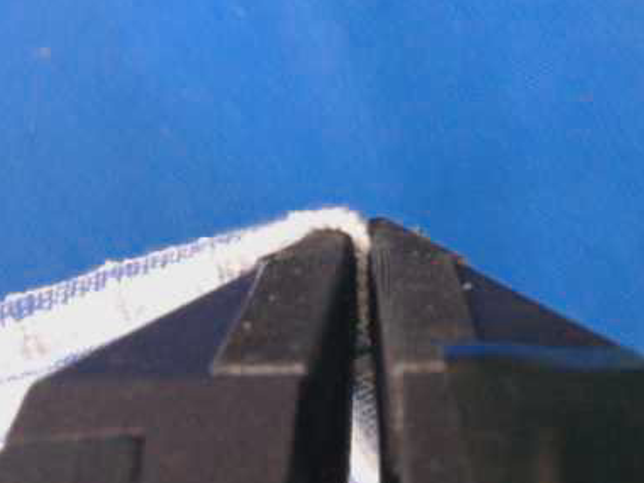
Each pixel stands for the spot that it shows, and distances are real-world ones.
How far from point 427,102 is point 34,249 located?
10.5 cm

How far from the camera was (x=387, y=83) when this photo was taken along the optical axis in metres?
0.285

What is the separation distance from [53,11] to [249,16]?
0.049 m

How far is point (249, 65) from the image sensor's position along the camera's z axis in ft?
0.919

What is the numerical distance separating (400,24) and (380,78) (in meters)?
0.017

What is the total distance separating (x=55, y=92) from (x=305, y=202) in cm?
6.7

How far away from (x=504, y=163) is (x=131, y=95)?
0.317 feet

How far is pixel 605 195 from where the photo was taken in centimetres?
28.9

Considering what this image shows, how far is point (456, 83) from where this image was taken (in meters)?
0.288

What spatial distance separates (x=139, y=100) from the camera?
27.3 cm

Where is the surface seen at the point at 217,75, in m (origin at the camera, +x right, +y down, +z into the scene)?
(-0.026, -0.042, 0.278)

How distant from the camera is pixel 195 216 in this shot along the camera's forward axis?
26.9 centimetres

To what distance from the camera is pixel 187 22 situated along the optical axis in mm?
280

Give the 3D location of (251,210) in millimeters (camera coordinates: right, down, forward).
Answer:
(-17, -8, 272)

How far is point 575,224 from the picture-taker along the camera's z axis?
0.285 meters

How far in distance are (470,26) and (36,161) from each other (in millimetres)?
118

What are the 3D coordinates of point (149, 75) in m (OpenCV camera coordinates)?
(-0.043, -0.041, 0.275)

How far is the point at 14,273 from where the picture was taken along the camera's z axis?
0.853ft
